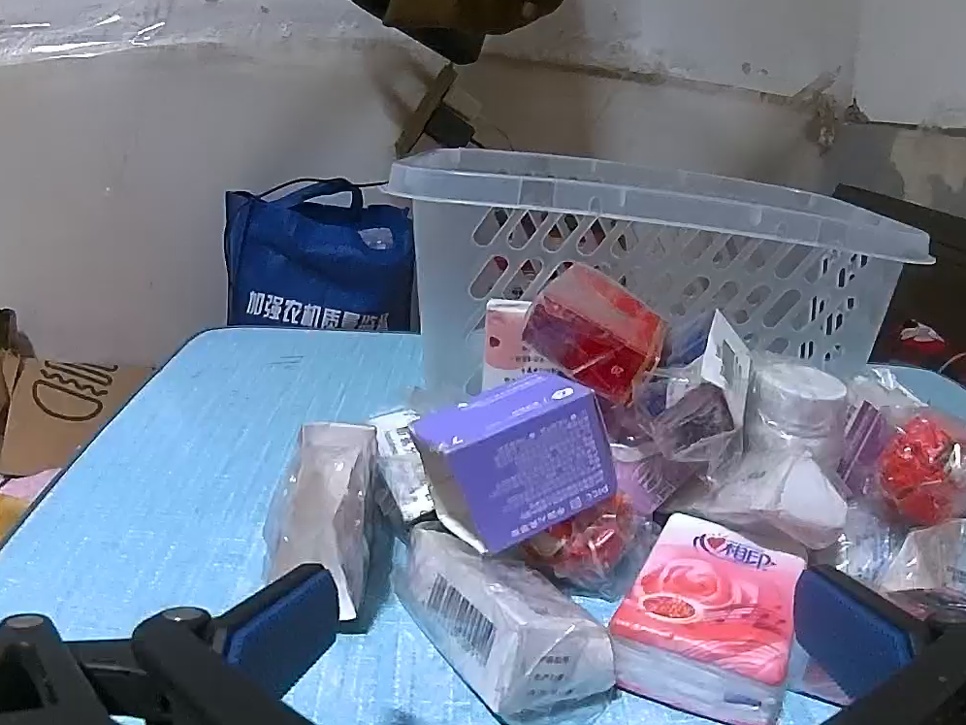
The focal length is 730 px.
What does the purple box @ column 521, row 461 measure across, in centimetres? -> 6.0 centimetres
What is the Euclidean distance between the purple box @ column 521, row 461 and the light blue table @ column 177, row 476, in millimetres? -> My estimate is 176 millimetres.
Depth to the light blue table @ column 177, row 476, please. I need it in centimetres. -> About 29.7 centimetres from the camera.
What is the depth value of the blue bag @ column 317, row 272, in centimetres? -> It's roughly 87.4 centimetres from the lens.
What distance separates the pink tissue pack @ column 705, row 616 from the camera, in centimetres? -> Roughly 20.9 centimetres.
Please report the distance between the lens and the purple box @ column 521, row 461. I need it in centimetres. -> That's 22.9 centimetres.
